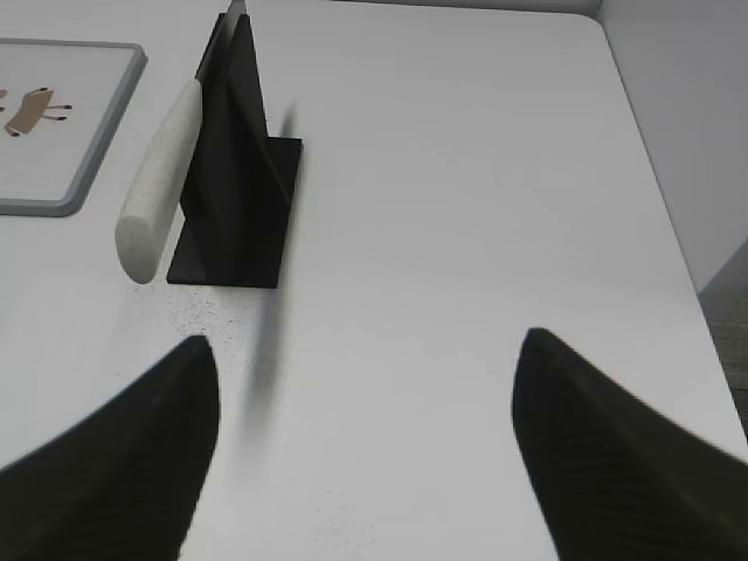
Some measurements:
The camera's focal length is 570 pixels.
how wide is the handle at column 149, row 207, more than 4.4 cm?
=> No.
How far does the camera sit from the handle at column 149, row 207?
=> Maybe 26.0 cm.
